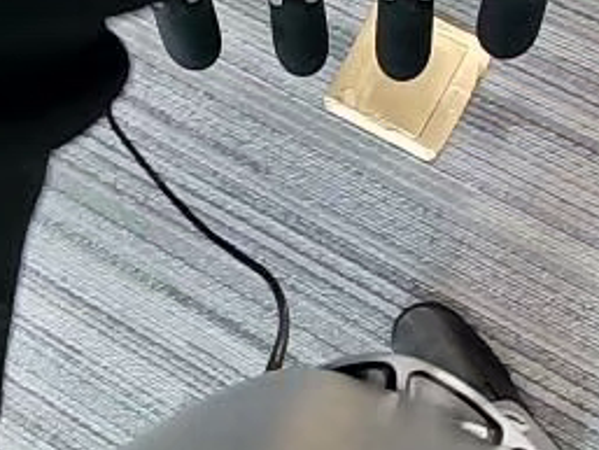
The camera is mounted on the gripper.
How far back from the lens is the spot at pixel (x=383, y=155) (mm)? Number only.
575
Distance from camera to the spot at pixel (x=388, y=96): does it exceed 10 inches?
yes
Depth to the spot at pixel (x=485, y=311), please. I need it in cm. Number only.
55
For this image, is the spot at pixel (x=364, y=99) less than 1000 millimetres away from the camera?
yes
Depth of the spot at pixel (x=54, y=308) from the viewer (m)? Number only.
0.62
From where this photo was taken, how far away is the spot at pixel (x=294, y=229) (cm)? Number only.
58
